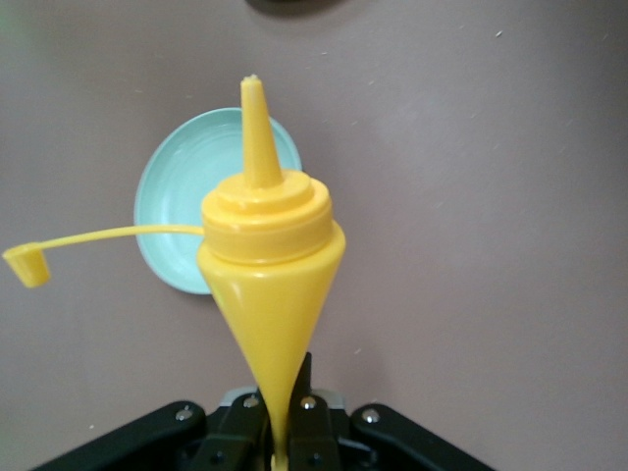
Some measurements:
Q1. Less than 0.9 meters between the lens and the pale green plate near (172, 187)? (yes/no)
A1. yes

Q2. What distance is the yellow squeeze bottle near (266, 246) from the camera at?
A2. approximately 0.102 meters

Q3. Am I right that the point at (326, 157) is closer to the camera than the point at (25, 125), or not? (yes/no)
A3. yes

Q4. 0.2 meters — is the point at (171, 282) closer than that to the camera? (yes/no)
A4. no

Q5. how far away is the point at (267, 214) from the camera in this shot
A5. approximately 0.103 meters

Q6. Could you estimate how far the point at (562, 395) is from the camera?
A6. approximately 0.282 meters

